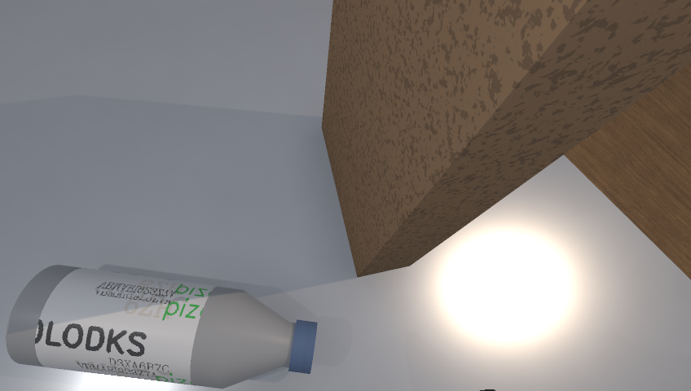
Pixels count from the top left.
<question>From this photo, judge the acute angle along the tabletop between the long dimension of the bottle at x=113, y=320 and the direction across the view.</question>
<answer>7 deg.</answer>
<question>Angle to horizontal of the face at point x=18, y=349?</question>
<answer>45 deg.</answer>
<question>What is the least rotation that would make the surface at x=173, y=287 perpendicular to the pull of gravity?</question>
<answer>53 deg.</answer>
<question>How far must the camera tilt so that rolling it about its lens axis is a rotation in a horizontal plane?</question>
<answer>22 deg.</answer>
